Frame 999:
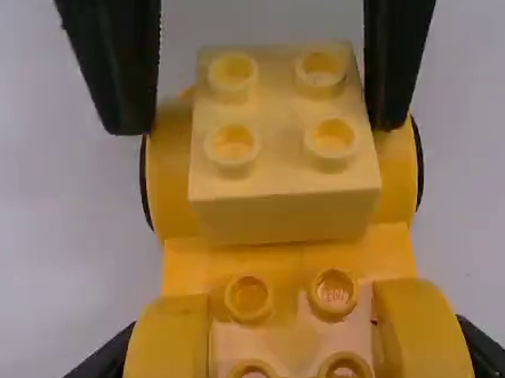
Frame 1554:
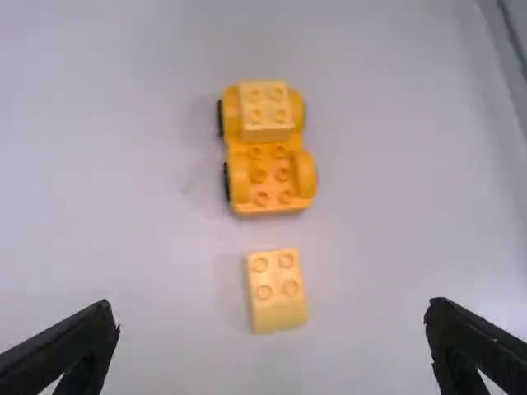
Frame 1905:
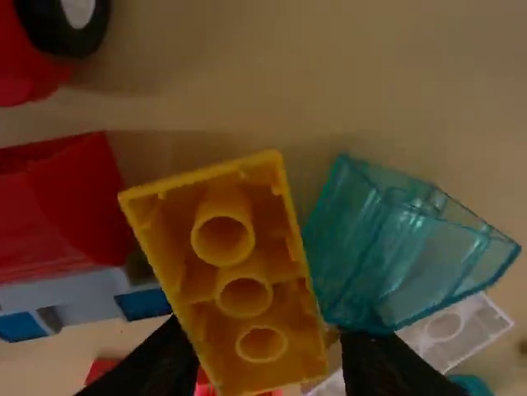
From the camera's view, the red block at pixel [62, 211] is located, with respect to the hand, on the left.
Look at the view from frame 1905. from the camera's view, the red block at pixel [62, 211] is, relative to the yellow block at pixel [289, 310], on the left.
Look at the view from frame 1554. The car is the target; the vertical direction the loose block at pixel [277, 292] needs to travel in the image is up.
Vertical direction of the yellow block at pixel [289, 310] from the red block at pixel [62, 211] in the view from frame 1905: down
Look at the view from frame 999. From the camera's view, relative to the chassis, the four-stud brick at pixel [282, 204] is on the right.
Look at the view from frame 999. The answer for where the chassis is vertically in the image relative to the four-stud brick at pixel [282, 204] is down.
